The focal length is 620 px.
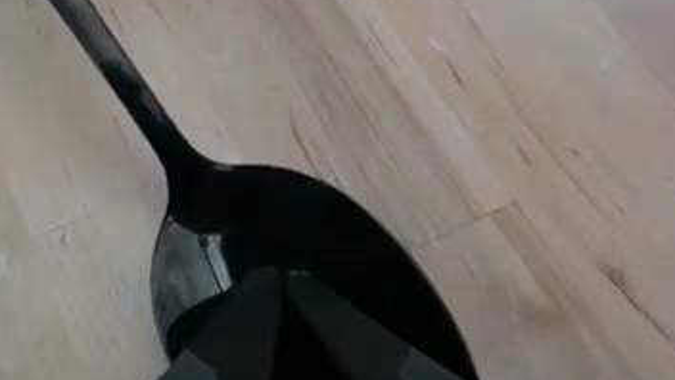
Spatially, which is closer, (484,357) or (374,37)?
(484,357)

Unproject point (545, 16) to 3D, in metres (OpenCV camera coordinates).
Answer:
(0.043, -0.037, 0.142)

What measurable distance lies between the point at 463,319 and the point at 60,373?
0.07 meters

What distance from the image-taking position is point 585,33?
0.14m

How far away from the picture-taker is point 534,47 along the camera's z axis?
13.9 cm

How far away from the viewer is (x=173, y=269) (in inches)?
4.20

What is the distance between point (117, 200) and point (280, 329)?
45 mm

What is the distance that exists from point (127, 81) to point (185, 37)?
1.8 cm

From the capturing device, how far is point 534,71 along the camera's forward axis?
136 millimetres

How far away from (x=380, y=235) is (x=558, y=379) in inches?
1.50

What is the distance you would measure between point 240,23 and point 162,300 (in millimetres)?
60

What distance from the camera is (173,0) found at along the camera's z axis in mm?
128

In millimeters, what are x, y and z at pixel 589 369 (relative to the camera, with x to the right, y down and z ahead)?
(42, 31, 115)

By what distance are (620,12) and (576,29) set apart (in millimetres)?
11

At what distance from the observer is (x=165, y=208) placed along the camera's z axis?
0.365 ft

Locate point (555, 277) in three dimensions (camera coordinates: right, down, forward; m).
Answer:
(0.038, 0.016, 0.120)

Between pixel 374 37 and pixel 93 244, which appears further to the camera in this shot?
pixel 374 37

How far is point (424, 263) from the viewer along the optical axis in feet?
0.38

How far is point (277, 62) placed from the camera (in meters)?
0.13

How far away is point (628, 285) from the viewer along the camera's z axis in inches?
4.81
